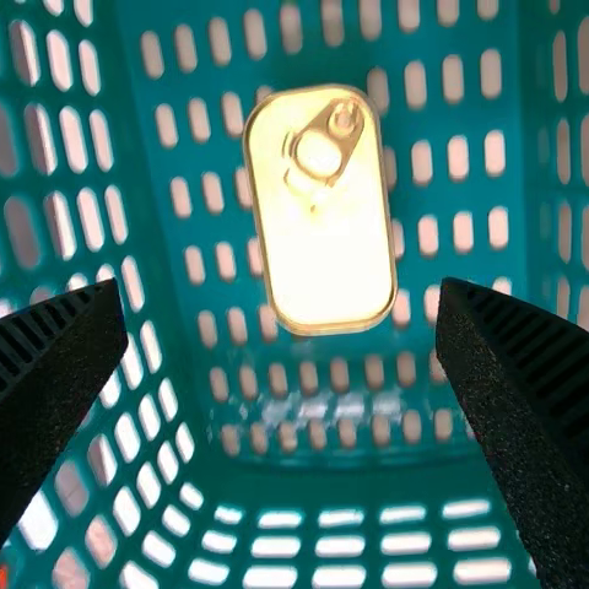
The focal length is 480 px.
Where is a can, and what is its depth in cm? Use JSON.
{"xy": [324, 246], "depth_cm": 20.7}
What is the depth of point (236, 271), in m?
0.27
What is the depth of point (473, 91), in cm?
23.2
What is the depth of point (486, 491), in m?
0.26
